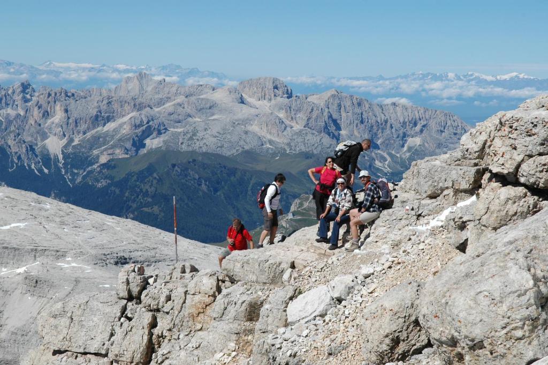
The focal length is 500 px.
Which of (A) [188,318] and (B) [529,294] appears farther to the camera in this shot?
(A) [188,318]

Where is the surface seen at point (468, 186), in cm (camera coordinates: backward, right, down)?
(-2242, 869, 19)

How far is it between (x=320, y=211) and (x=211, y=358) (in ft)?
31.9

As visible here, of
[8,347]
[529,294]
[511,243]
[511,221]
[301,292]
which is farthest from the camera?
[8,347]

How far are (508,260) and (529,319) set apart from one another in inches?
69.3

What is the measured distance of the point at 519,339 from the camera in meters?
12.6

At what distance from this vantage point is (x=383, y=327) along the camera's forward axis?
16.1 metres

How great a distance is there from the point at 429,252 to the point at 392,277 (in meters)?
1.96

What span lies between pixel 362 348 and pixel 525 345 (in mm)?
5960

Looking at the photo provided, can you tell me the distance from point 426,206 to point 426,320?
9.85m

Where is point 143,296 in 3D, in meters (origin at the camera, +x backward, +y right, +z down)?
(-26.28, -6.85, 5.94)

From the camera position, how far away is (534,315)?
12.5 m

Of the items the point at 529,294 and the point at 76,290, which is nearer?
the point at 529,294

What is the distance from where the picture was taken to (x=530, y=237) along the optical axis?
48.0 ft

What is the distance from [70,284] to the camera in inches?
2985

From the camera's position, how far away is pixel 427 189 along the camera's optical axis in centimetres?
2517

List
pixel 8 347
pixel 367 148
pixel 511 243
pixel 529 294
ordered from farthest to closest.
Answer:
pixel 8 347
pixel 367 148
pixel 511 243
pixel 529 294

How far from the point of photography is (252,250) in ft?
87.7

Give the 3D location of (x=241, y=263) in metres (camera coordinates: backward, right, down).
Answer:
(-26.05, -1.71, 4.22)

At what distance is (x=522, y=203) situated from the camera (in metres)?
18.2

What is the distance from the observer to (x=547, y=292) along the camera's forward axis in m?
12.7

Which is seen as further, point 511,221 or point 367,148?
point 367,148

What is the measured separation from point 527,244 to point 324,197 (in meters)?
13.8
